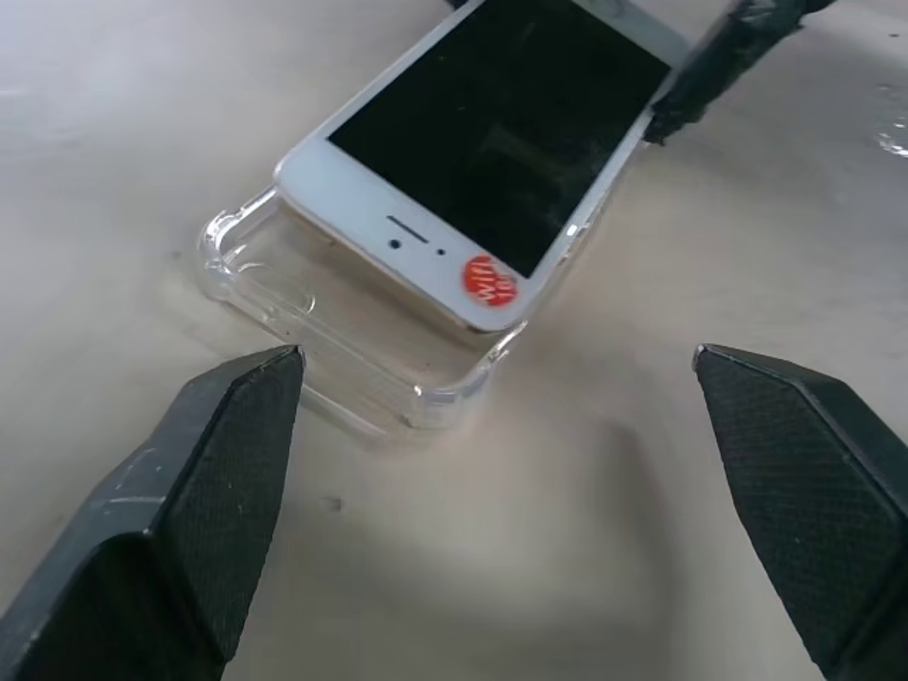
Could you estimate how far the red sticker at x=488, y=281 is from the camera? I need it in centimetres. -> Roughly 11.1 cm.
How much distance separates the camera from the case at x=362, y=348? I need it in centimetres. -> Roughly 11.0 cm.
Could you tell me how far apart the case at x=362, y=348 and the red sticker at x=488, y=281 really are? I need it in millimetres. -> Roughly 28 mm.
